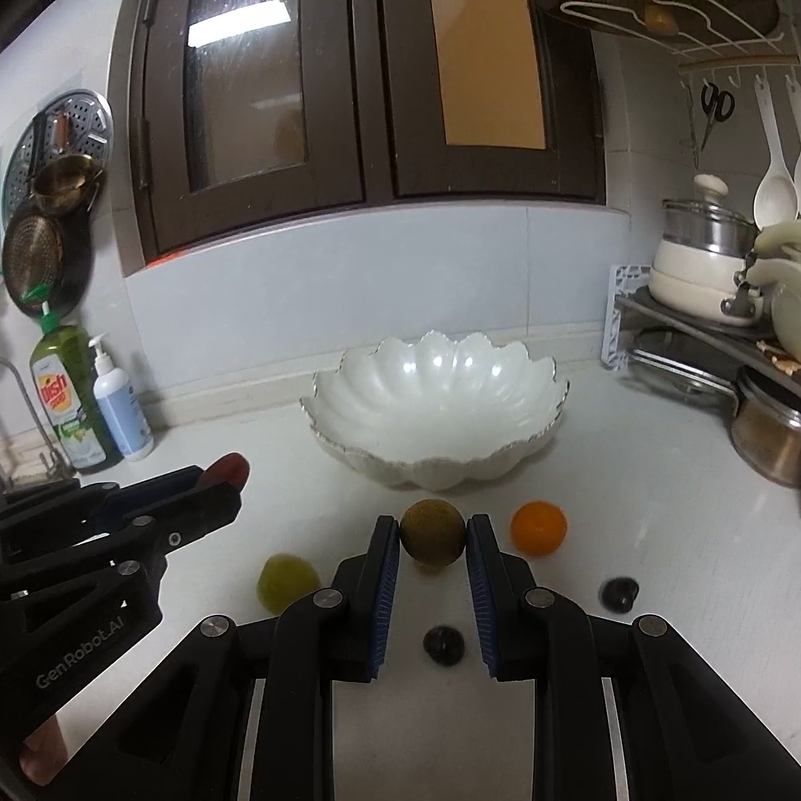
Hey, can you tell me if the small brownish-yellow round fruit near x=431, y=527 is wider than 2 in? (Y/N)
N.
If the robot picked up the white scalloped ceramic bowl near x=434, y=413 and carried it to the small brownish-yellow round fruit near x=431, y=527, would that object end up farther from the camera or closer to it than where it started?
Closer.
